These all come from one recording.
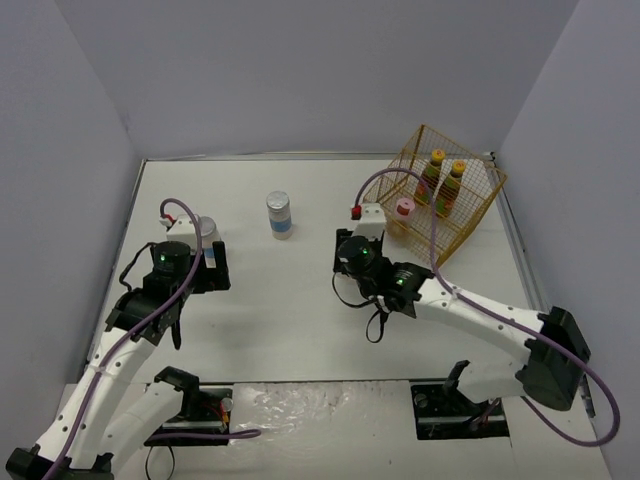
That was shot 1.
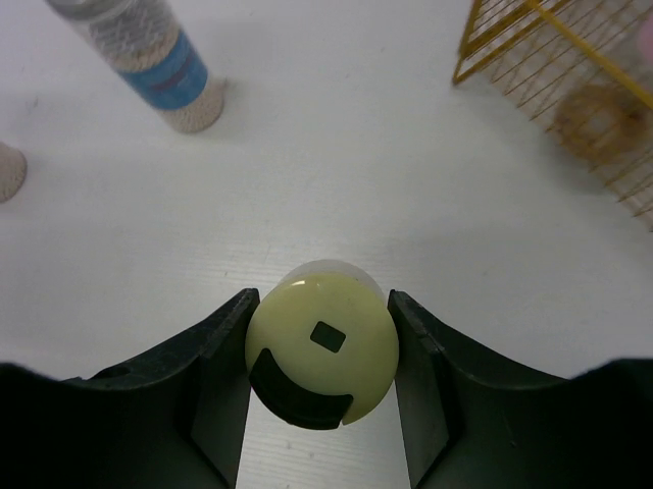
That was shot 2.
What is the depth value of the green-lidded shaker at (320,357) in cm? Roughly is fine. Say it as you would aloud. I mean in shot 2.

Eleven centimetres.

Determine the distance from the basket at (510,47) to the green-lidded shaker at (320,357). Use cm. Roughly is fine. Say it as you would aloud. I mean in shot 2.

Thirty-four centimetres.

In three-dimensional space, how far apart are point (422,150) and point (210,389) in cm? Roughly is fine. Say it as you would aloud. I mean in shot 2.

Twenty-eight centimetres.

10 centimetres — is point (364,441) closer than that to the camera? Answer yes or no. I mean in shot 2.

No.

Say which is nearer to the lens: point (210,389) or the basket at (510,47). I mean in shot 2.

Point (210,389).

